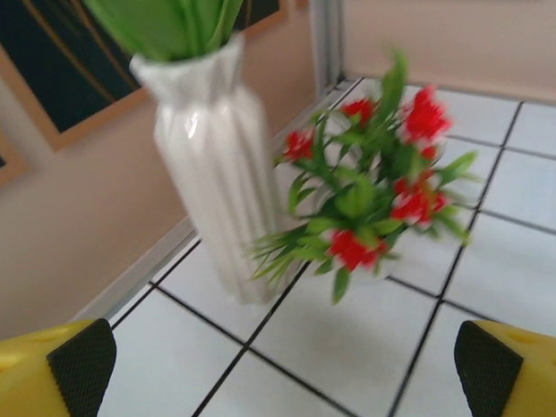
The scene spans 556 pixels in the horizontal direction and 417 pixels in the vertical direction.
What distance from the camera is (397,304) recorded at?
252mm

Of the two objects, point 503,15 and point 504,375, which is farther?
point 503,15

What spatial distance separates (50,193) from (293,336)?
22.2cm

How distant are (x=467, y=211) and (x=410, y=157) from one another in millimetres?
176

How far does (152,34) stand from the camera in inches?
5.51

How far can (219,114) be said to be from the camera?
0.16 m

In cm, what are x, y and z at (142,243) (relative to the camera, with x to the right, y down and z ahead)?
(-14.0, 3.7, 36.7)

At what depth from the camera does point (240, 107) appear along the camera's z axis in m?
0.17

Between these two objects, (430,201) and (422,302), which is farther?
(422,302)

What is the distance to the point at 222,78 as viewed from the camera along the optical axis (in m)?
0.16

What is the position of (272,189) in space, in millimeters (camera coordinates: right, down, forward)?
(-3, -11, 204)

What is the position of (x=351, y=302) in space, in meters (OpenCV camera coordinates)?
(0.054, 0.069, 0.258)

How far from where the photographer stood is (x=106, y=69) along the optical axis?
292 millimetres

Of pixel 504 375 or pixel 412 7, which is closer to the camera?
pixel 504 375

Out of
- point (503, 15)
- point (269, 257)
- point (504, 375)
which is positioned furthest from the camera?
point (503, 15)

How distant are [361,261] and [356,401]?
0.09 meters

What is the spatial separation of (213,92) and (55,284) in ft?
0.83

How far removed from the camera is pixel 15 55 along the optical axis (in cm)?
24.0

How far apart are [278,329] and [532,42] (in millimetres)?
429

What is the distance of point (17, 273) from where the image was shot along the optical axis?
28.1 cm

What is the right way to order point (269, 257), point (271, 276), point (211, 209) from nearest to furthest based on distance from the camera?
point (211, 209), point (269, 257), point (271, 276)

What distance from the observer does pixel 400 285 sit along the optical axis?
0.26 meters

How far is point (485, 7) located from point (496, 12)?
14 mm
